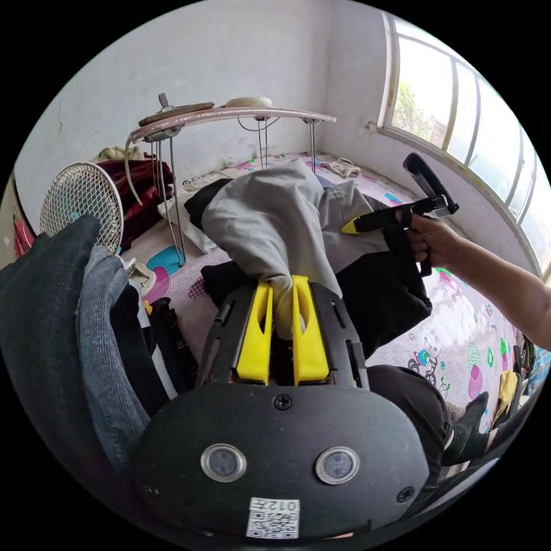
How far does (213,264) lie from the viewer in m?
0.517

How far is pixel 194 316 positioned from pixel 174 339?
9.1 cm

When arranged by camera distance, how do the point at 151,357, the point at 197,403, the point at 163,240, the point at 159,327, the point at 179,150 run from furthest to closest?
the point at 179,150
the point at 163,240
the point at 159,327
the point at 151,357
the point at 197,403

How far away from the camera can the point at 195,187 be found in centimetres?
87.1

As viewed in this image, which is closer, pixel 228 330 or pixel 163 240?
pixel 228 330

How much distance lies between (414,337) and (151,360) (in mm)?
657

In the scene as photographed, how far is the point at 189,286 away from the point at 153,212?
0.559 meters

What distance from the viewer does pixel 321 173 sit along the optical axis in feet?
3.815

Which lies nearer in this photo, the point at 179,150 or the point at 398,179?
the point at 179,150

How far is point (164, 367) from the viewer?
0.194m

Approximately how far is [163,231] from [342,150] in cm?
208.8

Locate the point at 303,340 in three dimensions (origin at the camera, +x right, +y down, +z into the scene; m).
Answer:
(0.012, 0.029, 0.075)

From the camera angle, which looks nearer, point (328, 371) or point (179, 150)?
point (328, 371)

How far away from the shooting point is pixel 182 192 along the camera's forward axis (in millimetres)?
849

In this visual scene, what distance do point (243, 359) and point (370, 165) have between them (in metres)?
2.187

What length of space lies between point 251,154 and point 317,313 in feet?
5.430

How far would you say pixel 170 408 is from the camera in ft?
0.133

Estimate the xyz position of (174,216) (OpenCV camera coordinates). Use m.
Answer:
(-0.449, -0.283, 0.581)

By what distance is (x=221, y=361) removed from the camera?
0.065 metres

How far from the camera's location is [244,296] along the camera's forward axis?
0.100 m

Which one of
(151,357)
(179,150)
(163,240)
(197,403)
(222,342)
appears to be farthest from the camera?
(179,150)

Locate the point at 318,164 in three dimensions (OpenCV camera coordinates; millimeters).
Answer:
(398, -1147, 1315)

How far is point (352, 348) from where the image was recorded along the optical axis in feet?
0.231
